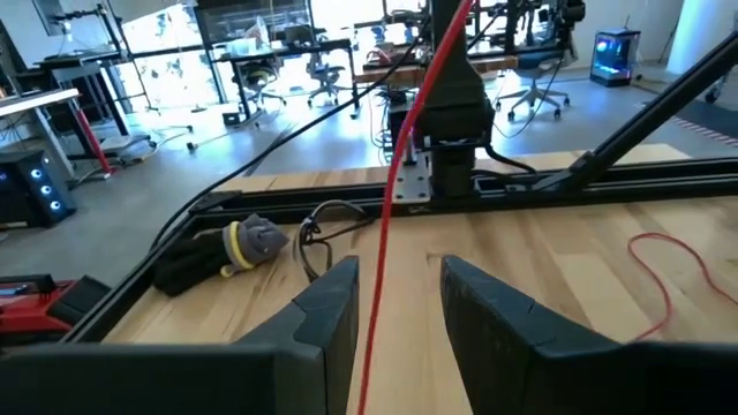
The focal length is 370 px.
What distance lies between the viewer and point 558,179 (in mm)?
481

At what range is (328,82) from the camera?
463.3 centimetres

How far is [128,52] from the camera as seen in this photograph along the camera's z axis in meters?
4.08

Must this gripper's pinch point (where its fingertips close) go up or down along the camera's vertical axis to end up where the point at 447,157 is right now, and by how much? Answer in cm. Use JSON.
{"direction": "up", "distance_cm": 8.7}

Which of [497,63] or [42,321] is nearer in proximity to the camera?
[42,321]

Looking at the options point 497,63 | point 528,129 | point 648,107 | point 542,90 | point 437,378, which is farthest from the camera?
point 542,90

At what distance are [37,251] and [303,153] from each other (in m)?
2.01

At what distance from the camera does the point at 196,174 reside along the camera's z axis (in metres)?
3.45

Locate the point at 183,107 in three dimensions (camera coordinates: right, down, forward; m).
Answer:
(-2.362, -1.297, 4.675)

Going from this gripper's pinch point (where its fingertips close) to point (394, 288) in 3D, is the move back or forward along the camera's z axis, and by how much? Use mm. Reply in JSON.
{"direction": "forward", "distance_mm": 274}

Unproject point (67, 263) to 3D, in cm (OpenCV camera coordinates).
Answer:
(-187.8, 32.5, 228.3)

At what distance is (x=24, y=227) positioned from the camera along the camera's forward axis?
285.5cm

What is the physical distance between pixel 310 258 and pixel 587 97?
419.6 cm

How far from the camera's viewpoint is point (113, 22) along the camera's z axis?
12.902 ft

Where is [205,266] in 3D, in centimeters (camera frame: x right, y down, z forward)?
(-19.0, 6.4, 42.7)

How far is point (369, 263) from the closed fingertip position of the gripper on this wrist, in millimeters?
321

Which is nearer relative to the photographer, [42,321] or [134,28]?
[42,321]

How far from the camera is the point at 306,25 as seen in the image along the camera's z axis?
4.10 m

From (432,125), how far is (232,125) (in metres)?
4.85

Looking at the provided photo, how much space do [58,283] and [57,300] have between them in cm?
12.5

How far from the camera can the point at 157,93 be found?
4.58 metres

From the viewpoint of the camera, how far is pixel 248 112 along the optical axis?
4759mm

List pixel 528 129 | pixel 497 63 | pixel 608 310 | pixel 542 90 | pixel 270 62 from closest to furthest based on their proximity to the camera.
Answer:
1. pixel 608 310
2. pixel 497 63
3. pixel 528 129
4. pixel 542 90
5. pixel 270 62

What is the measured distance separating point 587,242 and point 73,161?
16.249ft

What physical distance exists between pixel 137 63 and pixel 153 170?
5.157ft

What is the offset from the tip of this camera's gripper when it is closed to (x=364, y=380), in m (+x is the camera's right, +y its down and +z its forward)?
(-0.015, 0.108, 0.169)

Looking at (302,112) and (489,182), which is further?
(302,112)
